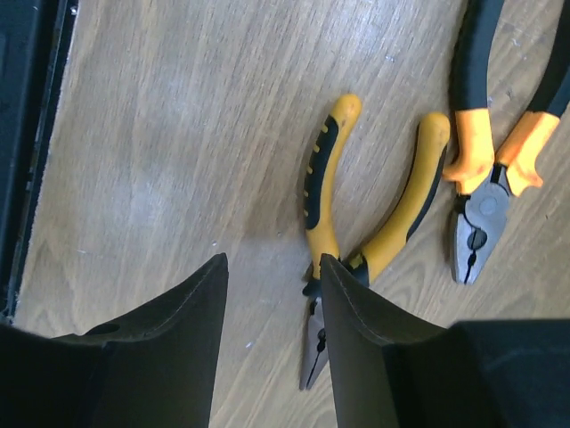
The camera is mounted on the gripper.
For this image, determine the depth of the orange-handled pliers @ column 476, row 209. 16.0cm
Depth estimate for the yellow-handled pliers @ column 322, row 205, please. 15.7cm
Tell me how far into the scene the spot at pixel column 475, row 304 sits, measured from the camera. 19.4cm
